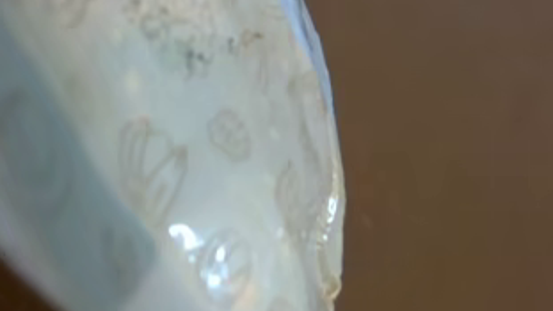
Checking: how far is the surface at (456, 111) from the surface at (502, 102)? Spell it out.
Two centimetres.
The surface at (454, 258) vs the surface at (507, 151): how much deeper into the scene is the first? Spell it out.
Seven centimetres.
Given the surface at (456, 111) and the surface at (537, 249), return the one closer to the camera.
The surface at (456, 111).
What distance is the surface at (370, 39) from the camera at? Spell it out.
Twenty-seven centimetres.
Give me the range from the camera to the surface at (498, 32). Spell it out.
Twenty-five centimetres.
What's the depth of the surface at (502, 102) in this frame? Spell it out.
Twenty-eight centimetres.
